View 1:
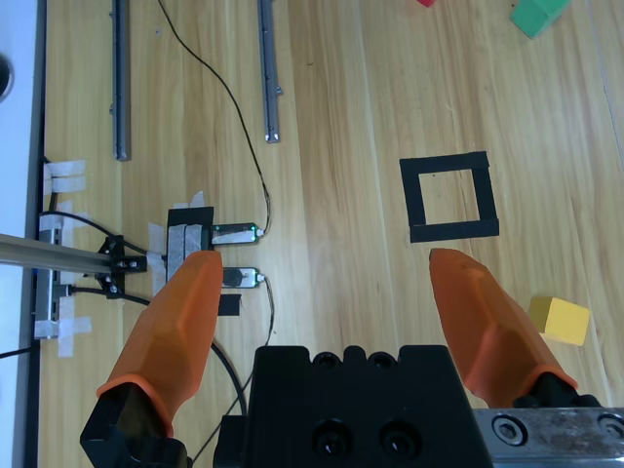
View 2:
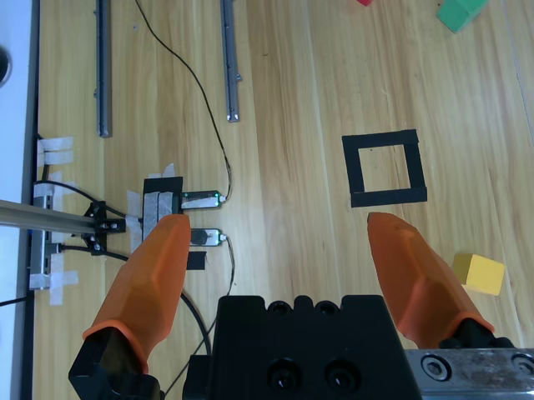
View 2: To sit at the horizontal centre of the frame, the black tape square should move left.
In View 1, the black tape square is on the right.
